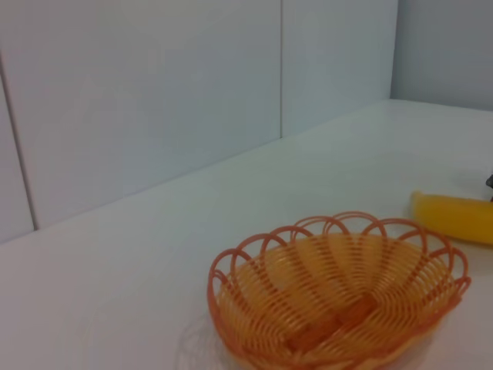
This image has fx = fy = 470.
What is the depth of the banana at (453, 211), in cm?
44.6
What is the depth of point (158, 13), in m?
0.473
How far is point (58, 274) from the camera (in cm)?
38.1
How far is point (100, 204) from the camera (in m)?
0.484
